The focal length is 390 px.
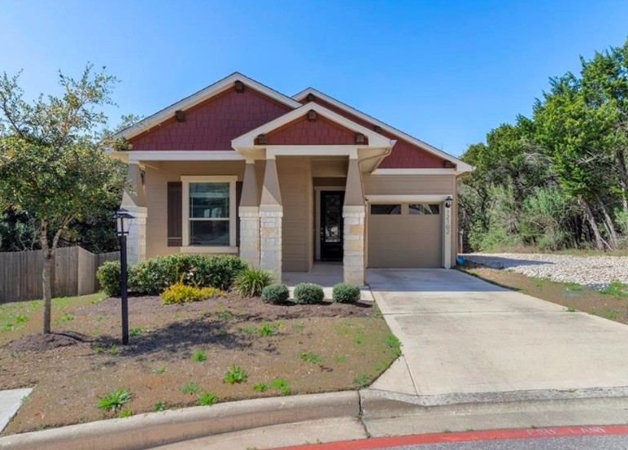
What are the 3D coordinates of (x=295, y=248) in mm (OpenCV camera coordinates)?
(-544, 698, 11558)

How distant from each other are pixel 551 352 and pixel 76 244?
17140 millimetres

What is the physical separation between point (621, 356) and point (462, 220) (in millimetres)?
21861

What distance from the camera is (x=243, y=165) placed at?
1125 centimetres

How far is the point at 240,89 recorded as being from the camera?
1027cm

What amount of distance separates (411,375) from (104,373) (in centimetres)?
331

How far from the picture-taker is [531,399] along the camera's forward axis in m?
3.71

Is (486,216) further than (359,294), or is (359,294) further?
(486,216)

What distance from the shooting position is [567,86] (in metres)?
23.4

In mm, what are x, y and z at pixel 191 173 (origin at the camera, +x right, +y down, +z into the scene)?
(-3530, -1480, 11221)

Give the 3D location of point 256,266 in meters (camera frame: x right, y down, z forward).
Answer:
(-1.37, 0.99, 9.31)

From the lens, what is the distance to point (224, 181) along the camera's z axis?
11204 mm

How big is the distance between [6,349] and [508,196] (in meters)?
23.1

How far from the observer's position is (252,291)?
805 cm

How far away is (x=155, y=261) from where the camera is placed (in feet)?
28.9

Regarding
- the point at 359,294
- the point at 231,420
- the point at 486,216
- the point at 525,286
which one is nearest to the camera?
the point at 231,420

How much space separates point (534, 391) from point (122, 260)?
5144 mm

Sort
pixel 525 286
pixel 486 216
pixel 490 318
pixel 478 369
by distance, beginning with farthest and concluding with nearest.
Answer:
pixel 486 216 > pixel 525 286 > pixel 490 318 > pixel 478 369

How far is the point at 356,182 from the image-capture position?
8721 millimetres

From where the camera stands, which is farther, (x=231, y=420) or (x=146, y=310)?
(x=146, y=310)

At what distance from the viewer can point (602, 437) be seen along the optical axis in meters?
3.14

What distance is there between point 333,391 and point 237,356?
4.70ft

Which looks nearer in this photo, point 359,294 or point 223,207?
point 359,294
